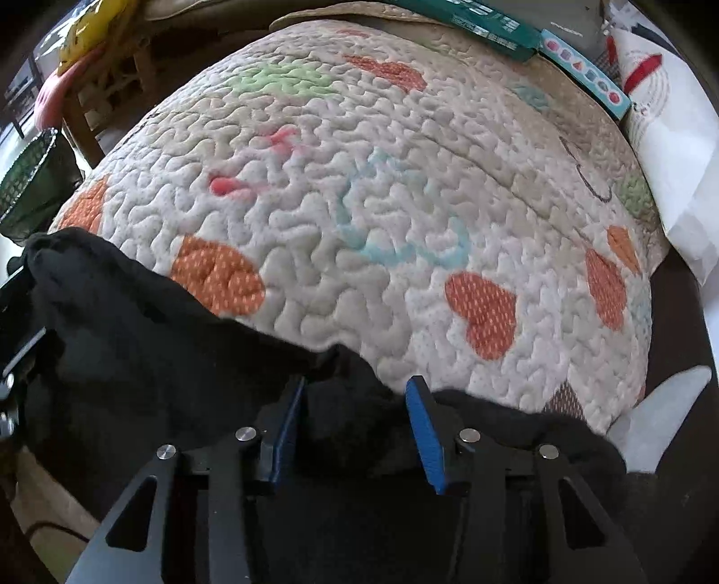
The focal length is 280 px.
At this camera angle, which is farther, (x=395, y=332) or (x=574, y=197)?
(x=574, y=197)

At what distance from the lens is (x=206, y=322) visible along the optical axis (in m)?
0.119

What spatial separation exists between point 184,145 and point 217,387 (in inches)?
6.69

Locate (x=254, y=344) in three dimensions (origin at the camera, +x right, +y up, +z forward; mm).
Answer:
(-48, -17, 124)

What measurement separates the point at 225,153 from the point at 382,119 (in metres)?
0.128

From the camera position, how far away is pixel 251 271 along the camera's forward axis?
0.144 m

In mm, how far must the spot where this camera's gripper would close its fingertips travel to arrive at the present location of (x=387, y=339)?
35

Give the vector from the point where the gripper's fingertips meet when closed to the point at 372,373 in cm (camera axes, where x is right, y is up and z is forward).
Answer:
(0.7, 0.5, 0.3)

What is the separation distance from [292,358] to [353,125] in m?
0.177

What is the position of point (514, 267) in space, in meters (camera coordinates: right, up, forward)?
(0.121, 0.032, 0.184)

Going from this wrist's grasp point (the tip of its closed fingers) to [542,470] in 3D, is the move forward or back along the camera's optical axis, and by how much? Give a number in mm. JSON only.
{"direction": "back", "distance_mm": 76}

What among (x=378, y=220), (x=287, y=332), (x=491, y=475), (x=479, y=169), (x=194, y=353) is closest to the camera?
(x=491, y=475)

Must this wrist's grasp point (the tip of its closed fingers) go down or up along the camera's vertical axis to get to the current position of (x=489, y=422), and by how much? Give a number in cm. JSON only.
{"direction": "down", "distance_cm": 2.8}

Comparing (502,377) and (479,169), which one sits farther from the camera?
(479,169)

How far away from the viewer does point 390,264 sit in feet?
0.540

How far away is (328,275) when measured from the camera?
0.155 metres

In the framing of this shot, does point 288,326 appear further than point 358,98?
No

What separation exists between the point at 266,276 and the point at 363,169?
0.101 metres

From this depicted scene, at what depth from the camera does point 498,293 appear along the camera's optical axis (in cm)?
17.6

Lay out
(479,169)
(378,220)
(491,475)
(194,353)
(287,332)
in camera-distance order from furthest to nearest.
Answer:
(479,169) > (378,220) > (287,332) > (194,353) > (491,475)

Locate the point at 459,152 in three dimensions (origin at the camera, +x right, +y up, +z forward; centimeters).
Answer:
(8.8, 13.4, 19.6)

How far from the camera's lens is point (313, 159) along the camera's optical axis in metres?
0.166

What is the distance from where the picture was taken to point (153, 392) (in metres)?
0.104

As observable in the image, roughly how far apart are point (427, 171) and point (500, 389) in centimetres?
16.5

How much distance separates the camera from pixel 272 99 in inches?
6.65

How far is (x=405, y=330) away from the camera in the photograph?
0.514ft

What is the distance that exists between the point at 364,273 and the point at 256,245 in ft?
0.212
